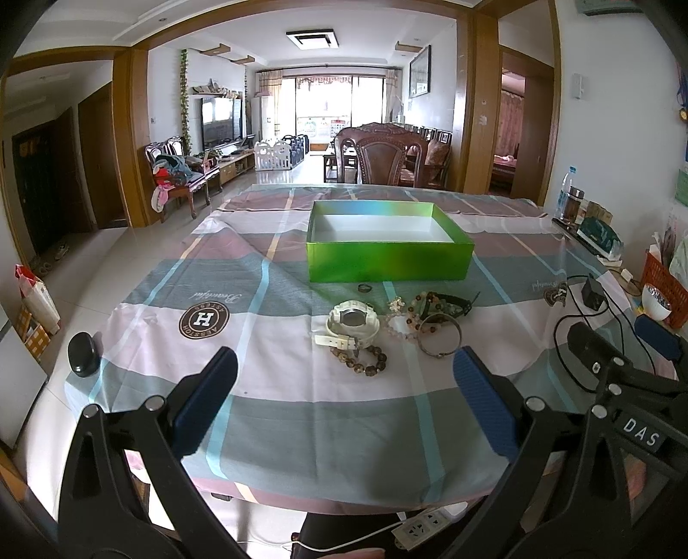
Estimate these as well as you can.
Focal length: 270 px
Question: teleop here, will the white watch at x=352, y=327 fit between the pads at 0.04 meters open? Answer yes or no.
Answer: No

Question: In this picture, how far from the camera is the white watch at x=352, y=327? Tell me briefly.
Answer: Roughly 0.332 meters from the viewpoint.

